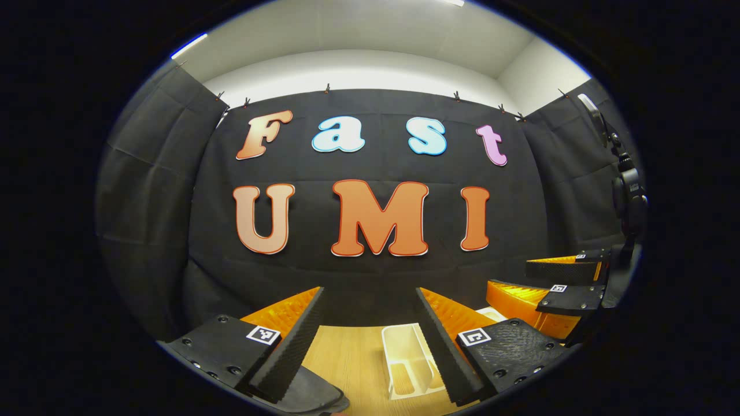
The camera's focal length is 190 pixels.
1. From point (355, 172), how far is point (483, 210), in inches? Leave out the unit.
24.7
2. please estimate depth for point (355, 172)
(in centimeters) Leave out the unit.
75.1
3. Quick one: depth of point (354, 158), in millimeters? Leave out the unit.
758
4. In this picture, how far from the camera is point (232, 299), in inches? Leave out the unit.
26.1
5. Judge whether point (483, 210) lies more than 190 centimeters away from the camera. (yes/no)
No
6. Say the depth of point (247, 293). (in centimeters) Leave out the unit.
67.2
